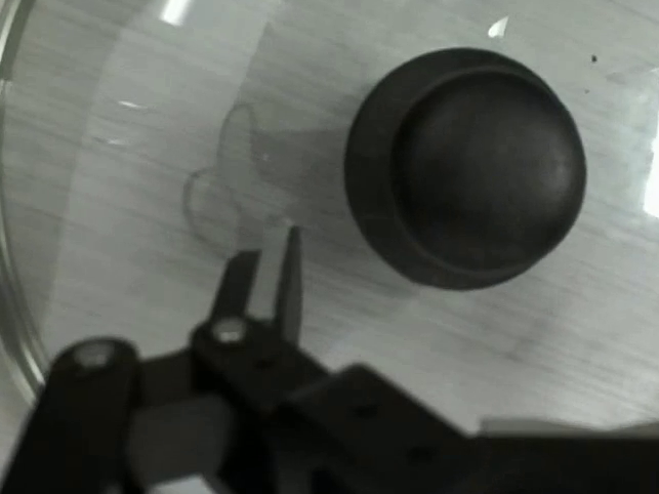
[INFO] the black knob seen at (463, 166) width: 2.2 inches
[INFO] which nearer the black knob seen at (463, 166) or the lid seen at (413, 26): The black knob
